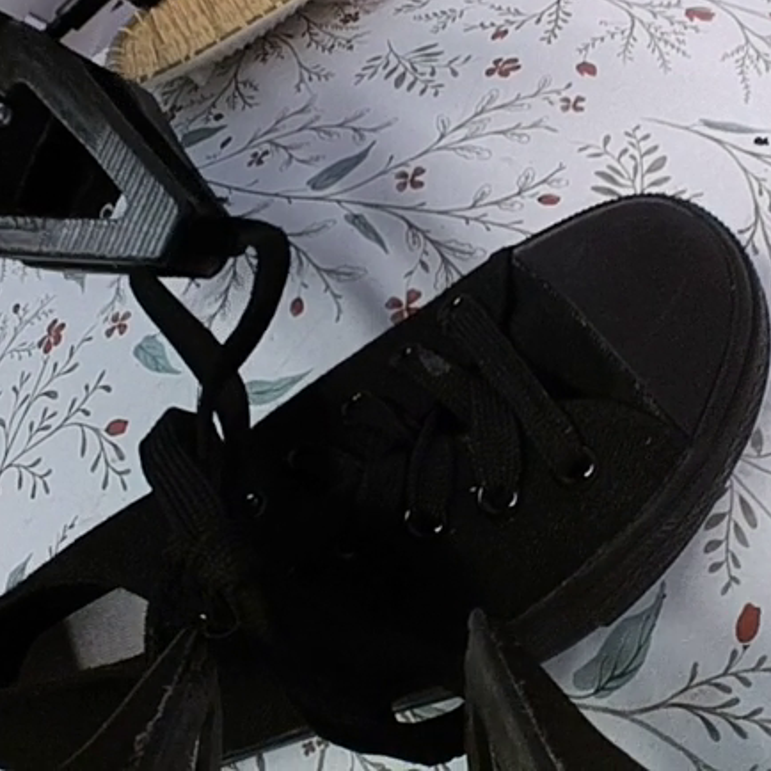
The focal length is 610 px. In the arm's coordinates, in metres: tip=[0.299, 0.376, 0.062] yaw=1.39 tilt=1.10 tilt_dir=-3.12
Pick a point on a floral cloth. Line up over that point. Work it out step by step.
Floral cloth: at (521, 73)
Going straight down, the gripper lands at: (369, 657)
Error right in the image ≈ 0.071 m
Error up in the image ≈ 0.227 m
Image right, in the arm's axes = (cos(yaw), sin(yaw)) = (cos(1.39), sin(1.39)) = (0.180, 0.984)
Image up, in the arm's axes = (-sin(yaw), cos(yaw)) = (-0.984, 0.180)
Move = error right × image right + error up × image up = 0.071 × (0.180, 0.984) + 0.227 × (-0.984, 0.180) = (-0.211, 0.111) m
Target = tip + move = (0.299, 0.376) + (-0.211, 0.111) = (0.088, 0.487) m
Distance to move = √((-0.211)² + 0.111²) = 0.238 m
Lined up before the move (within 0.02 m)? 0.238 ≥ 0.02, so no
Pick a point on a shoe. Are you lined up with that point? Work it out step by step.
Shoe: at (521, 452)
Going straight down, the gripper lands at: (369, 657)
Error right in the image ≈ 0.034 m
Error up in the image ≈ 0.038 m
Image right, in the arm's axes = (cos(yaw), sin(yaw)) = (cos(1.39), sin(1.39)) = (0.180, 0.984)
Image up, in the arm's axes = (-sin(yaw), cos(yaw)) = (-0.984, 0.180)
Move = error right × image right + error up × image up = 0.034 × (0.180, 0.984) + 0.038 × (-0.984, 0.180) = (-0.031, 0.040) m
Target = tip + move = (0.299, 0.376) + (-0.031, 0.040) = (0.268, 0.416) m
Distance to move = √((-0.031)² + 0.040²) = 0.051 m
Lined up (within 0.02 m)? 0.051 ≥ 0.02, so no
